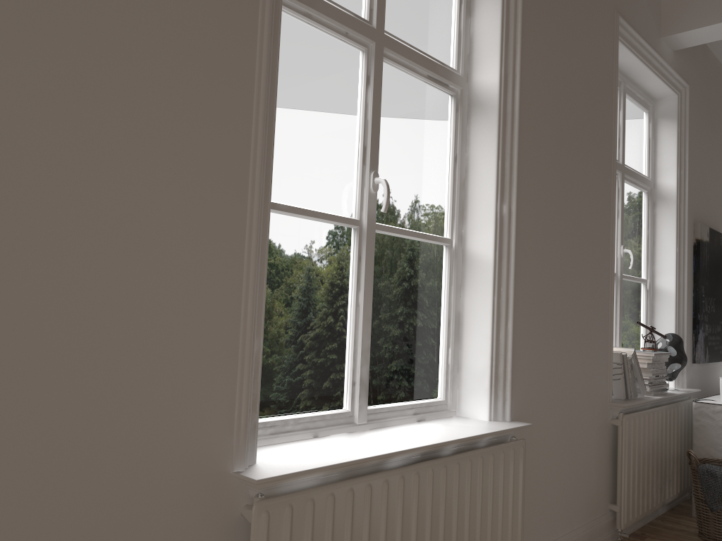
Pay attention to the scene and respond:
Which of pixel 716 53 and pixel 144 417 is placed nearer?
pixel 144 417

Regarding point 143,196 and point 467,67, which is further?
point 467,67

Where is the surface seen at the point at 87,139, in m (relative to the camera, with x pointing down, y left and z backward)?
(-0.25, 0.52, -1.18)

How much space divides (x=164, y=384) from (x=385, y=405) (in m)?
0.97

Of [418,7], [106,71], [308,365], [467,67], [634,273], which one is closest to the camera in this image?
[106,71]

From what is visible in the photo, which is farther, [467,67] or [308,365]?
[467,67]

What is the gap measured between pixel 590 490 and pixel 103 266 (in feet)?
8.07

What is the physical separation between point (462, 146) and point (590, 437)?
146 cm

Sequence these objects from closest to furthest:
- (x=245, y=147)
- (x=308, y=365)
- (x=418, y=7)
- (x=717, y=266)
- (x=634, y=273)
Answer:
1. (x=245, y=147)
2. (x=308, y=365)
3. (x=418, y=7)
4. (x=634, y=273)
5. (x=717, y=266)

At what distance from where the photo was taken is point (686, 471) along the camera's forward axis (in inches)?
143

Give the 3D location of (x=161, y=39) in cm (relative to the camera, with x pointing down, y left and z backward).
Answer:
(-48, 41, -129)

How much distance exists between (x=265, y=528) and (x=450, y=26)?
193cm

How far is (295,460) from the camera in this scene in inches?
60.7

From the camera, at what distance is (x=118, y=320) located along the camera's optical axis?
1.22 m

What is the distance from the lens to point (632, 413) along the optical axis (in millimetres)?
3031

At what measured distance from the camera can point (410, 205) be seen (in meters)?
2.23

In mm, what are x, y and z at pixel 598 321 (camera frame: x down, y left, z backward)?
(239, -1109, -2923)

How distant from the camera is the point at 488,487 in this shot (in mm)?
2053

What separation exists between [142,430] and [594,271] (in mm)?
2257

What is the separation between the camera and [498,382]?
7.55 ft

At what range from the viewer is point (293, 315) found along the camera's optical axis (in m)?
1.82

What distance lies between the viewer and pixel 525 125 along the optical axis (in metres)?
2.43

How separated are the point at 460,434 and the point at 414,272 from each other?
23.2 inches
